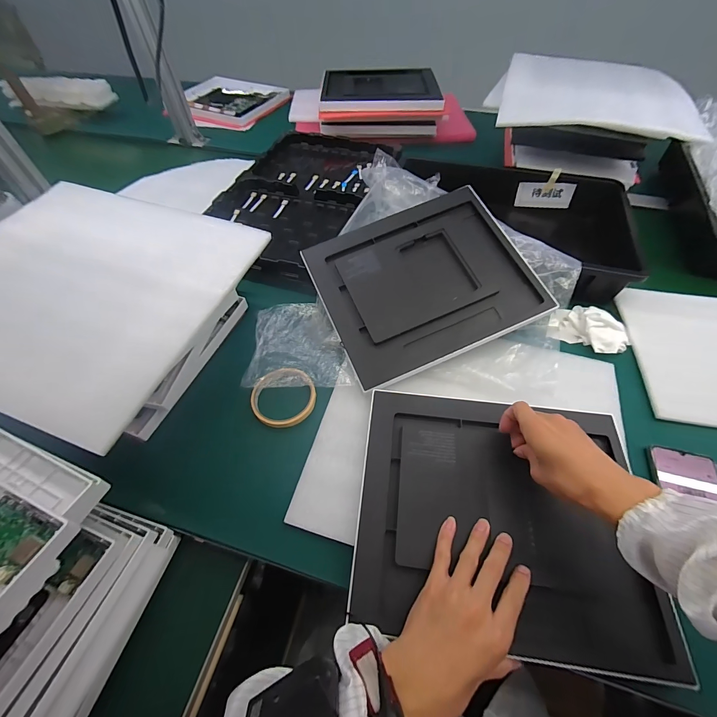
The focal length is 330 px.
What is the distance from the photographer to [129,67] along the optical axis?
102.7 centimetres

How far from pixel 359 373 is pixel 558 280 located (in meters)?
0.33

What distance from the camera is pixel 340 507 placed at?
0.38m

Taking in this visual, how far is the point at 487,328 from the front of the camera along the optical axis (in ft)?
1.56

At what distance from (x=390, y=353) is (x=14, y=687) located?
0.45m

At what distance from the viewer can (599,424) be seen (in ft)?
1.35

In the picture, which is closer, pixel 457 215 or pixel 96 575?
pixel 96 575

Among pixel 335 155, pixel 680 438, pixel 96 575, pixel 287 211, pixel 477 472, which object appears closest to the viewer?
pixel 96 575

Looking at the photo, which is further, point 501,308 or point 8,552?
point 501,308

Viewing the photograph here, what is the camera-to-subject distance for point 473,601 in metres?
0.28

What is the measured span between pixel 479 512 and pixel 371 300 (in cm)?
30.4

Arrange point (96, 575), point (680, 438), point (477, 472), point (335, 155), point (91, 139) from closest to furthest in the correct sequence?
point (96, 575) < point (477, 472) < point (680, 438) < point (335, 155) < point (91, 139)

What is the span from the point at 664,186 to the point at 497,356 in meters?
0.67

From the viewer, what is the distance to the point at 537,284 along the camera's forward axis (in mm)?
478

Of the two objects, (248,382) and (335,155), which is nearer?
(248,382)

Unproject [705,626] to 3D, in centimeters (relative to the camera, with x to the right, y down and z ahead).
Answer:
(22.8, 17.6, 21.8)

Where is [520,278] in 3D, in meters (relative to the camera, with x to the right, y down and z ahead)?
(0.237, -0.117, 0.484)

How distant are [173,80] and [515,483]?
1111 mm

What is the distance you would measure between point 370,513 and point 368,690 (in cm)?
13.7

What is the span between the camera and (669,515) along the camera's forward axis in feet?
0.80

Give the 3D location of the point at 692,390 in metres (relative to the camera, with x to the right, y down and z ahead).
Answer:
(0.553, 0.053, 0.548)

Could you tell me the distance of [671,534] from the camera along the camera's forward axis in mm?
229

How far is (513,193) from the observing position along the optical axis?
2.292ft
